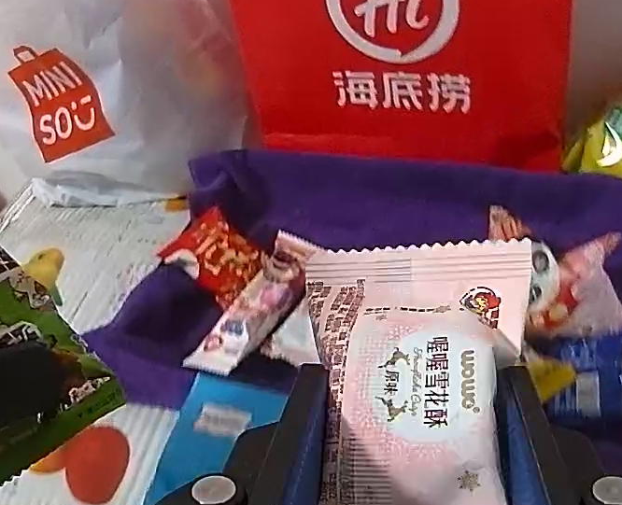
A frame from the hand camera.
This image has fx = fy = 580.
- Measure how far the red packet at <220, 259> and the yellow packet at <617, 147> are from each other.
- 11.2 in
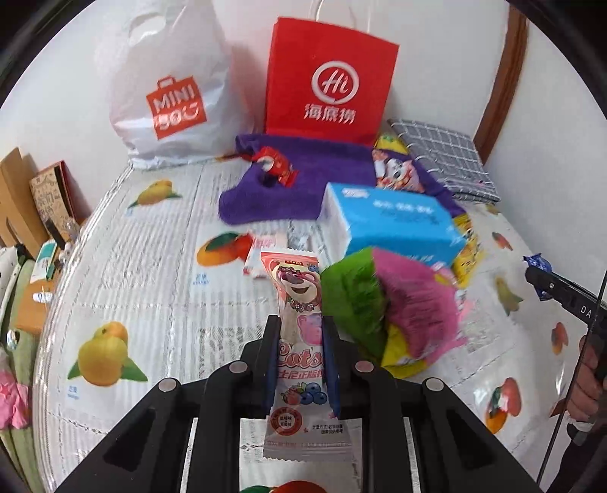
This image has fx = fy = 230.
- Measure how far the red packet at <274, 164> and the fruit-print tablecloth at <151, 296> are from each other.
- 9.2 in
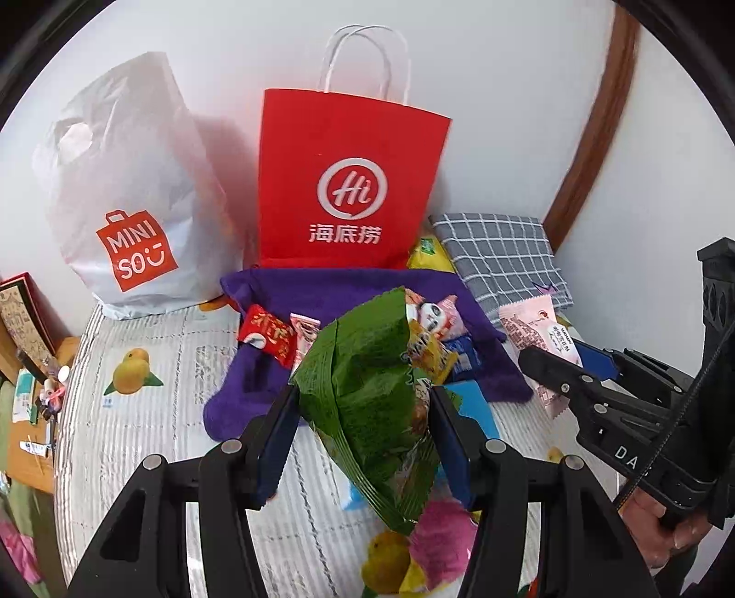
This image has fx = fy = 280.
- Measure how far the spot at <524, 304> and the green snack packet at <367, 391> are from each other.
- 5.2 in
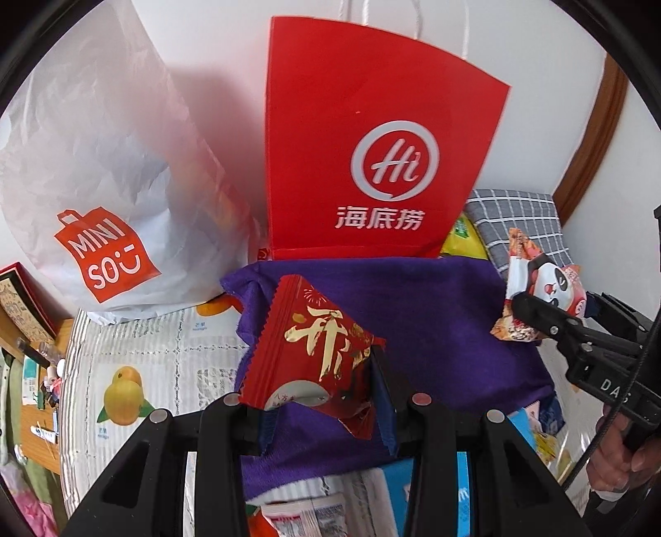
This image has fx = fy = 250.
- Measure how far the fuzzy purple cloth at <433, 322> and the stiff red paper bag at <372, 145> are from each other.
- 8.2 in
